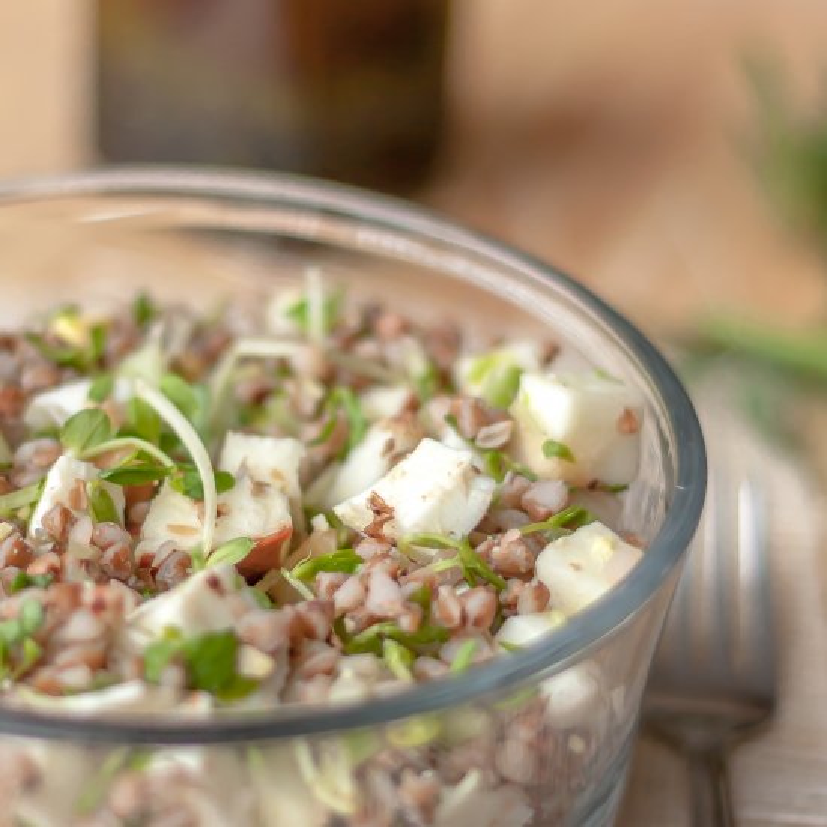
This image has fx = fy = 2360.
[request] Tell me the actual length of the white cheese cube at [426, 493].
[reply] 0.8 inches.
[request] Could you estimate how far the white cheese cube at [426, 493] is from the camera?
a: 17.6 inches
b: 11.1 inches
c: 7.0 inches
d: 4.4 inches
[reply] b
